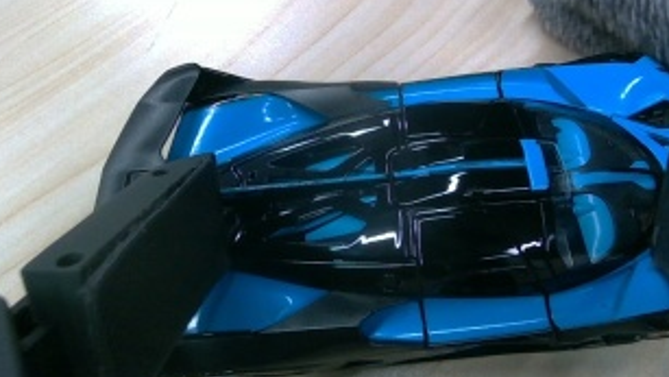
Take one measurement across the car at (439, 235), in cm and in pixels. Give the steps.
Physical size ≈ 6.1 cm
Edges: (434, 80), (443, 359)
Apparent size = √((443 - 434)² + (359 - 80)²) = 279 px
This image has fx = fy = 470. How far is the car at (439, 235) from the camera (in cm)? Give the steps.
Depth = focal length · physical size / apparent size = 470 · 6.1 / 279 = 10.3 cm
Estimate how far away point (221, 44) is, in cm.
15.7
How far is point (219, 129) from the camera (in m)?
0.096
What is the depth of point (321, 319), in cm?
8.8
